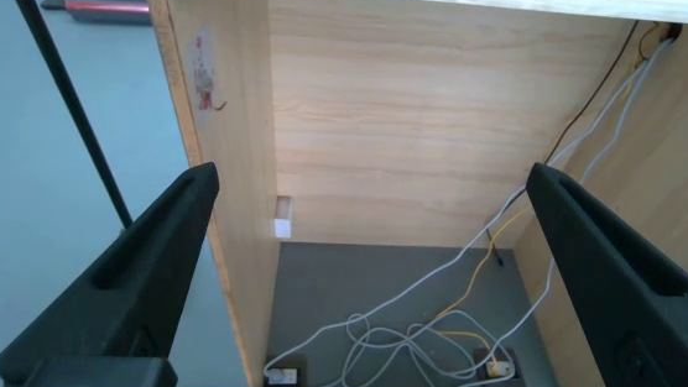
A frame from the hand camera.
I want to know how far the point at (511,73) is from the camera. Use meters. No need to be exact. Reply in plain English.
Along the camera's viewing axis, the point at (511,73) is 0.88m out.
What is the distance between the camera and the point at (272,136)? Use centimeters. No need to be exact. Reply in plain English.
The distance from the camera to the point at (272,136) is 93cm.
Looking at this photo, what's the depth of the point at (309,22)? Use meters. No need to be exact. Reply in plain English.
In camera coordinates, the point at (309,22) has a depth of 0.79m.
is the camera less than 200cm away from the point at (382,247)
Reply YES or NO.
YES
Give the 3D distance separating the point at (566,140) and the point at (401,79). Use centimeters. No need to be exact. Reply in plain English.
In the real scene, the point at (566,140) and the point at (401,79) are separated by 44cm, point to point.
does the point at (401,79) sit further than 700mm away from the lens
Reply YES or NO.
YES
